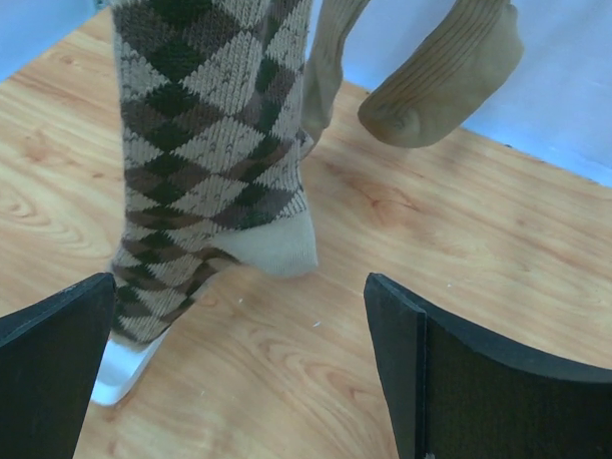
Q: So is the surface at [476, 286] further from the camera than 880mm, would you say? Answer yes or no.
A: no
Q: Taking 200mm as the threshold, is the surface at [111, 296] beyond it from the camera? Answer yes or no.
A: no
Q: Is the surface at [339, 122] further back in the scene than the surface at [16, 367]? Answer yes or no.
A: yes
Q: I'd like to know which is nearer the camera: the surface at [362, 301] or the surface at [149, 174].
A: the surface at [149, 174]
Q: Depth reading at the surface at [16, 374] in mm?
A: 82mm
